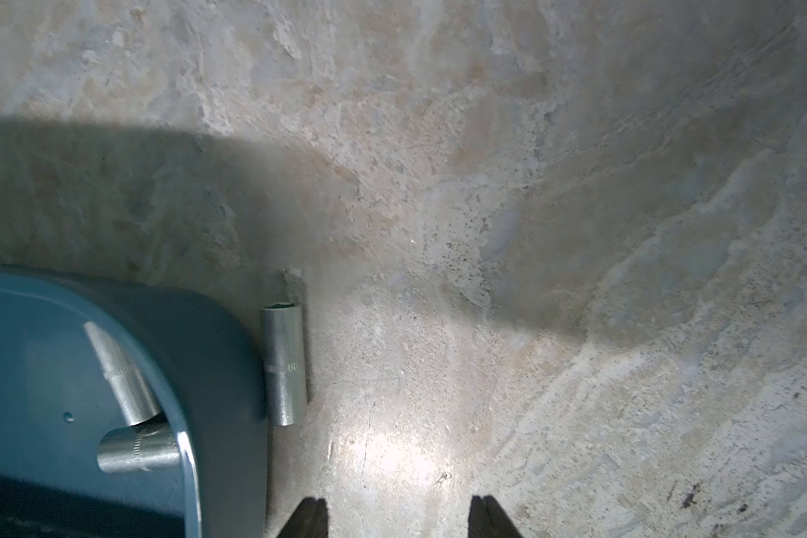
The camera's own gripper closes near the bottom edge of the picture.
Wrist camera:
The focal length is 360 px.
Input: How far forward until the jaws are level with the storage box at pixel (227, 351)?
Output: Around 49 mm to go.
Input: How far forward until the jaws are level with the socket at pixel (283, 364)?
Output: Around 57 mm to go.
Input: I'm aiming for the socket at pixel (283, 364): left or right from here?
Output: Hmm, left.
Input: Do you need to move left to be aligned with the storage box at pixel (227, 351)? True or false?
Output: True.
